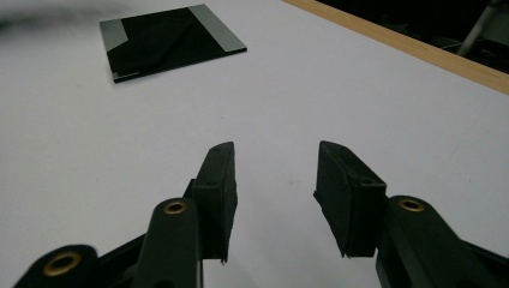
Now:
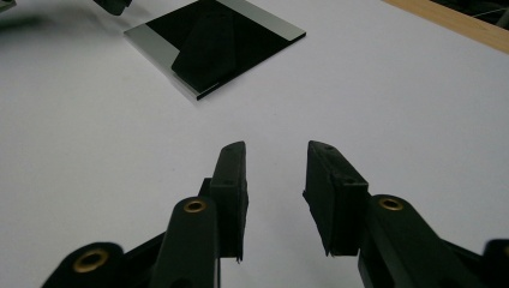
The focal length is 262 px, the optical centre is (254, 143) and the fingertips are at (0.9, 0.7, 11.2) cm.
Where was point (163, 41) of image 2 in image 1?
[126, 35]
